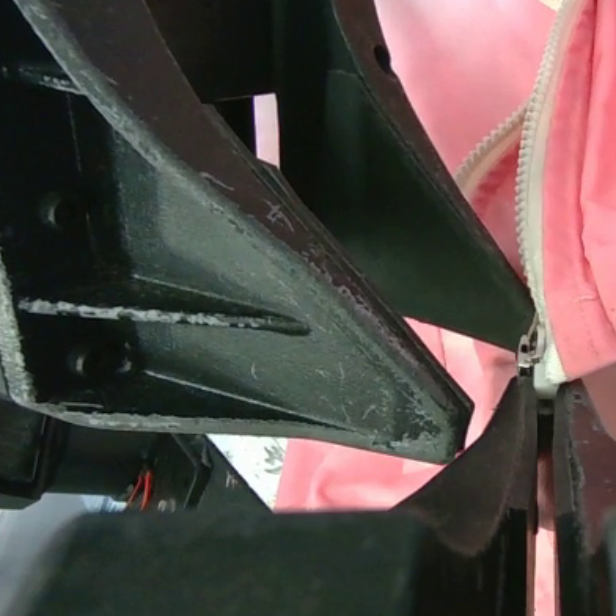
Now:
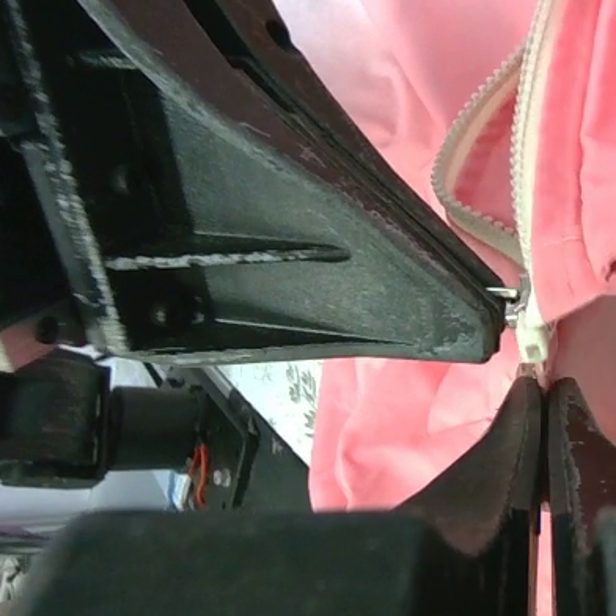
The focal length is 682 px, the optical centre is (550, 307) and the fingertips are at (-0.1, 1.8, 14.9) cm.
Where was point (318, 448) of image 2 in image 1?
[287, 484]
